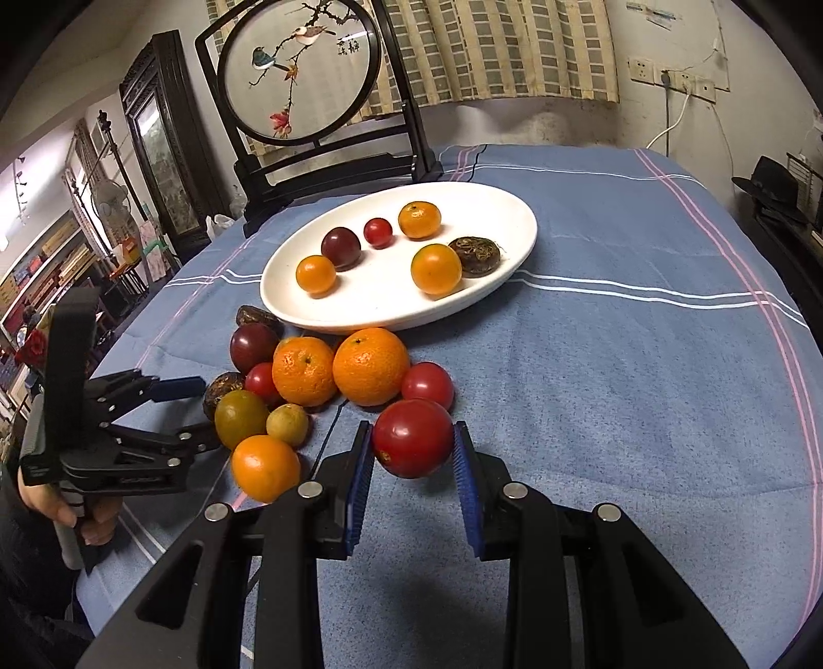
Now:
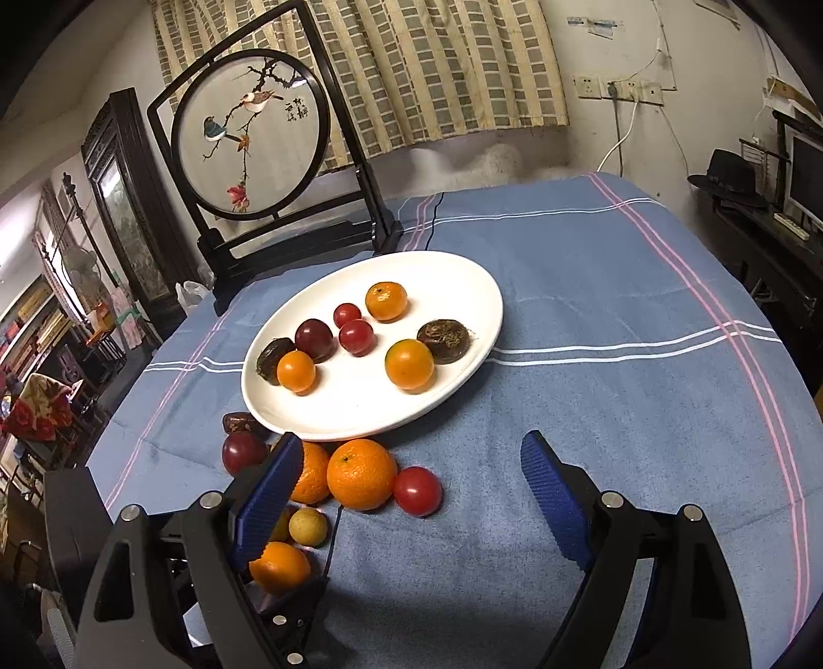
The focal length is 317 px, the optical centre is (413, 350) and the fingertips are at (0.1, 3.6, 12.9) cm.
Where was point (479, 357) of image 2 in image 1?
[509, 272]
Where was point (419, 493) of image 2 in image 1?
[430, 389]
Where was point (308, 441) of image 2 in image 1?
[321, 332]
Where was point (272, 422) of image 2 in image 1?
[287, 313]
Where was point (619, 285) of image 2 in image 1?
[654, 240]
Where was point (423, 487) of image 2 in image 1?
[434, 383]
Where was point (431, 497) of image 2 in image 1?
[441, 396]
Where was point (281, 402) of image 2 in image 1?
[298, 299]
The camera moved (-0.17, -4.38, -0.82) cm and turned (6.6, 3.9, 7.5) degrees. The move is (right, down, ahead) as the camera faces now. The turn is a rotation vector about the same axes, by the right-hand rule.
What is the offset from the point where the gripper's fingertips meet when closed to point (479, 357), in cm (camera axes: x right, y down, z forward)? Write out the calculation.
Match in image 1: (509, 272)
Lens distortion: too large to triangulate
Depth ≈ 21.1 cm
Right of the camera = (x − centre x) × depth / focal length = (479 − 413) × 21.1 / 317 = 4.4 cm
Down from the camera = (y − centre y) × depth / focal length = (357 − 350) × 21.1 / 317 = 0.5 cm
From the fingertips = (right, down, depth) − fingertips = (4.4, 0.5, 21.1) − (0.1, 3.6, 12.9) = (4.3, -3.1, 8.2) cm
Would the fingertips close on that exact spot? no
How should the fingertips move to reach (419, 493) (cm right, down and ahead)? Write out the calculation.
Match in image 1: (430, 389)
Lens distortion: too large to triangulate
Depth ≈ 16.3 cm
Right of the camera ≈ 0.3 cm
Down from the camera ≈ 7.9 cm
From the fingertips = (right, down, depth) − fingertips = (0.3, 7.9, 16.3) − (0.1, 3.6, 12.9) = (0.2, 4.3, 3.4) cm
Would the fingertips close on that exact spot? no
